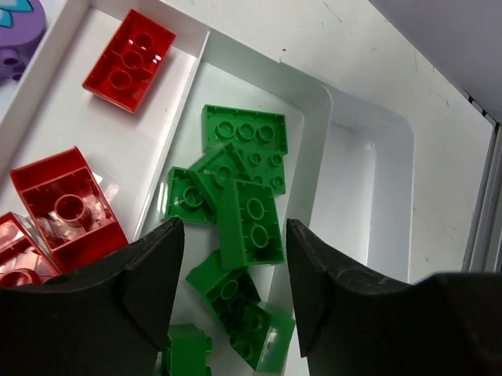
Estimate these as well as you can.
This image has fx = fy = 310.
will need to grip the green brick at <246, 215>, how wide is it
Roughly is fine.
0.04 m

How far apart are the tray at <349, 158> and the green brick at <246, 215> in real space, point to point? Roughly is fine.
0.15 m

